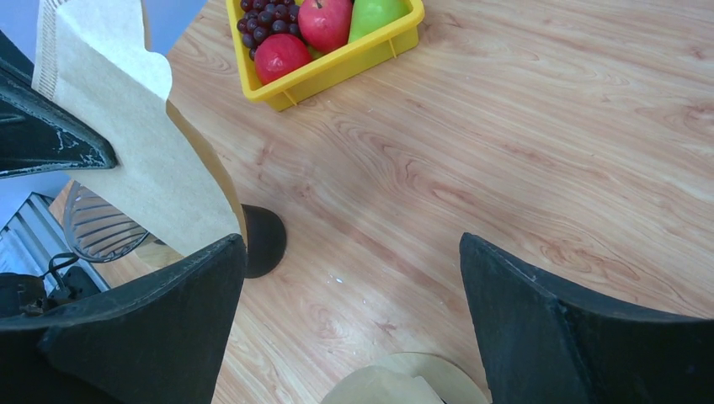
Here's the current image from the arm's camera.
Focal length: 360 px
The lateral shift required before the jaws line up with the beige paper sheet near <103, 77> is 7.8 cm to the left.
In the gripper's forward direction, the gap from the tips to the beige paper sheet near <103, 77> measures 2.6 cm.
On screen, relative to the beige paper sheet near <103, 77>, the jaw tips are lower.
